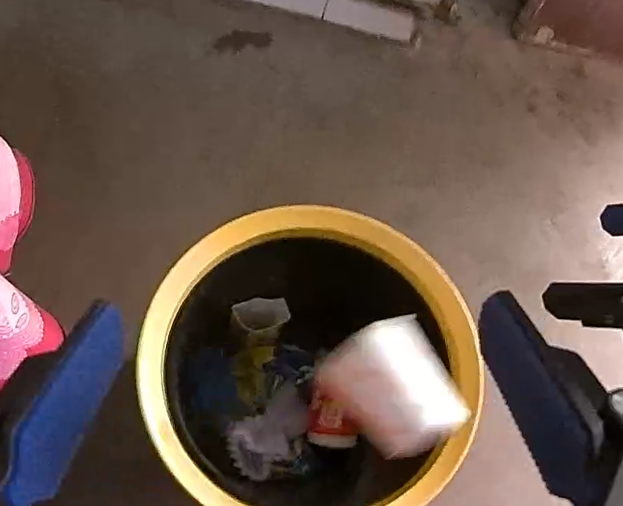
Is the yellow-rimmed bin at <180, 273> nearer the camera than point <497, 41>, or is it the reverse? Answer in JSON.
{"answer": "yellow-rimmed bin at <180, 273>"}
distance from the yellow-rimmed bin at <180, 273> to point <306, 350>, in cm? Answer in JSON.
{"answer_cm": 25.0}
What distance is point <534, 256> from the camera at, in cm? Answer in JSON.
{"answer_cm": 81.6}
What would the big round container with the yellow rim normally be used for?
Holding trash
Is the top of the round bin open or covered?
The bin is open at the top, with no lid over it.
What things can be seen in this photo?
A yellow-rimmed bin with crumpled wrappers, a red item and a blurry white object inside, blue-padded gripper fingers, something pink at the left edge, and a grey floor.
